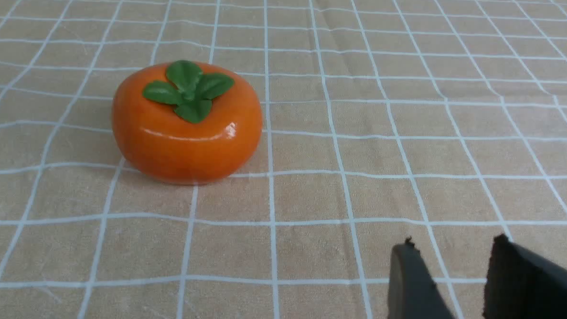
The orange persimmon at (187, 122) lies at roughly 245 millimeters from the camera.
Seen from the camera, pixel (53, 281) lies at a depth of 227 millimeters.
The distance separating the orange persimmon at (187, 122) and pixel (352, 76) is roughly 192 millimeters.
